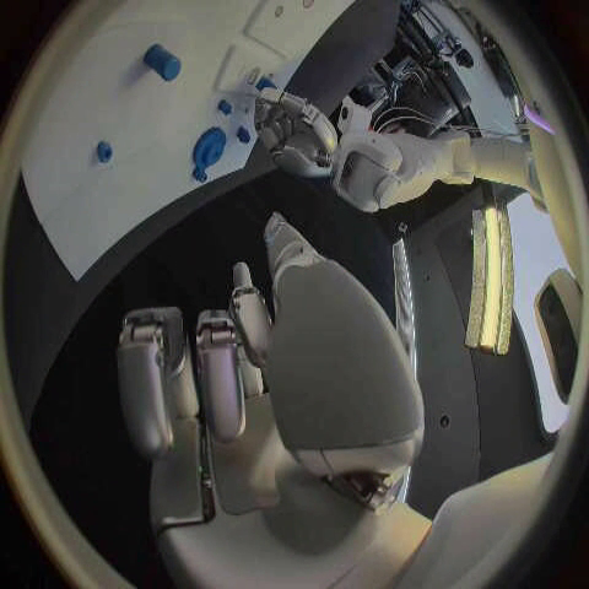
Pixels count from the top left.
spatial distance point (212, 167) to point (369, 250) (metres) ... 1.79
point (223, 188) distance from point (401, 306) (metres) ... 2.08
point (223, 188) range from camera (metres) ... 0.39
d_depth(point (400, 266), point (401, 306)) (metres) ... 0.36
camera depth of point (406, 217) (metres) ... 2.19
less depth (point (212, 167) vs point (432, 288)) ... point (212, 167)
